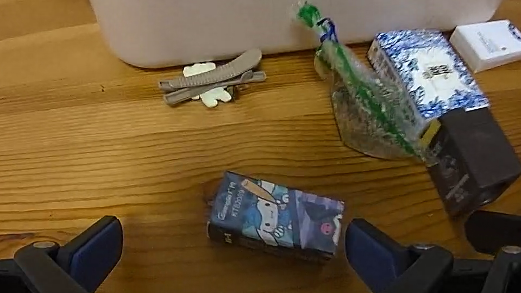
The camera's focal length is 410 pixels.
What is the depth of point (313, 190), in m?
0.179
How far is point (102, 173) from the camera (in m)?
0.183
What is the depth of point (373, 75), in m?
0.165
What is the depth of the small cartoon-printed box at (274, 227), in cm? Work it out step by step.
Actual span ≈ 2.5 cm
Endpoints: (268, 251), (285, 187)
Span in the image = √((285 - 268)² + (251 - 187)²) = 66 px
Distance from the camera = focal length · actual span / span in the image = 410 · 2.5 / 66 = 15.5 cm
